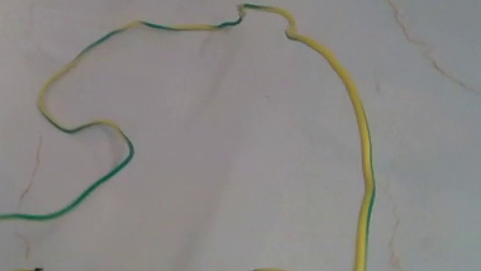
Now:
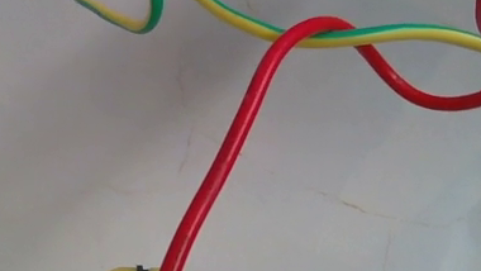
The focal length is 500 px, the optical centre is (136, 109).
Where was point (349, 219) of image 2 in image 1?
out of view
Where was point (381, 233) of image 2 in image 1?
out of view
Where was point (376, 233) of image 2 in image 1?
out of view
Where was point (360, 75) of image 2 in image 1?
out of view
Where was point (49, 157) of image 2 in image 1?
out of view
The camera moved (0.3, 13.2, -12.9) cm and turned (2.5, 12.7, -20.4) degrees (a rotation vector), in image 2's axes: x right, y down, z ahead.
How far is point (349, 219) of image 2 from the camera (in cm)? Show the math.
In image 1: out of view, so can't triangulate
Depth ≈ 30.2 cm
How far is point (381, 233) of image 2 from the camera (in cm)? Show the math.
In image 1: out of view, so can't triangulate
Depth ≈ 29.8 cm
